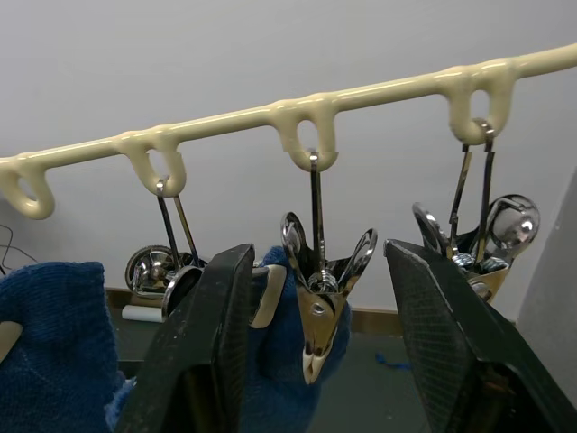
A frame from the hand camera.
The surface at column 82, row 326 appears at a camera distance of 13.9 centimeters.
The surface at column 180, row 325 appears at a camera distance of 6.7 centimeters.
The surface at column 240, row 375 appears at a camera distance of 7.6 centimeters.
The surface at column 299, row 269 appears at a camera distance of 10.5 centimeters.
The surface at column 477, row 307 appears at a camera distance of 6.8 centimeters.
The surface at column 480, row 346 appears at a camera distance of 6.1 centimeters.
